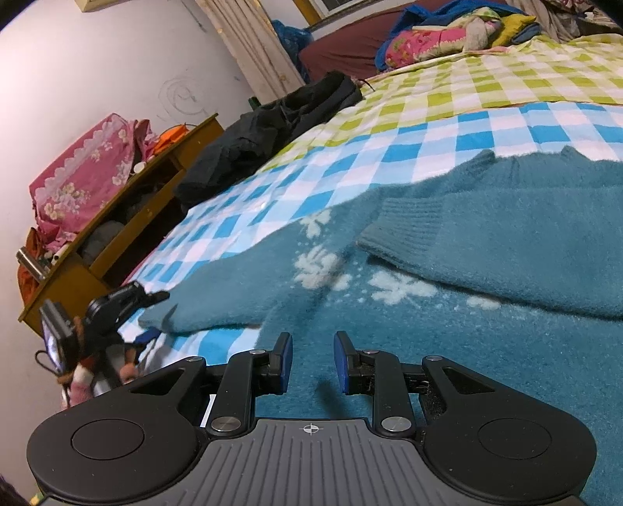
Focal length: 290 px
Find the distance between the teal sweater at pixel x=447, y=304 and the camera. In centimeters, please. 17.6 centimeters
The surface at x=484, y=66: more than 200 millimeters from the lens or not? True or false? true
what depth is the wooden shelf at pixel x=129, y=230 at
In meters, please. 0.998 meters
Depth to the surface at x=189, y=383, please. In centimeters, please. 7.1 centimeters
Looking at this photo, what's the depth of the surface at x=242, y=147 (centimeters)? 70.4 centimeters
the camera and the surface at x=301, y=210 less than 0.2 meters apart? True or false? false
